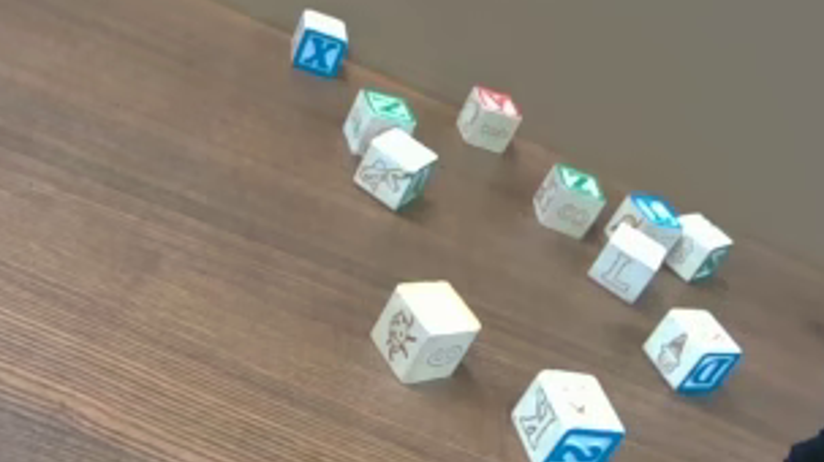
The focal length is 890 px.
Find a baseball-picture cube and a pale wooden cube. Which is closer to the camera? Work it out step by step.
Baseball-picture cube: pixel (692, 349), depth ≈ 44.0 cm
Pale wooden cube: pixel (425, 330), depth ≈ 36.1 cm
Depths: 36.1 < 44.0
Answer: pale wooden cube
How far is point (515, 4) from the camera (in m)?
0.60
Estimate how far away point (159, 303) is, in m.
0.35
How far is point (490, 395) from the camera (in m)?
0.39
